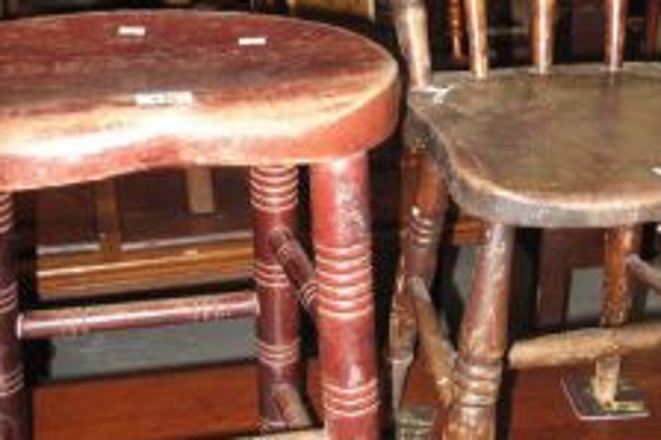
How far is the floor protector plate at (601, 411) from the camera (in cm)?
134.2
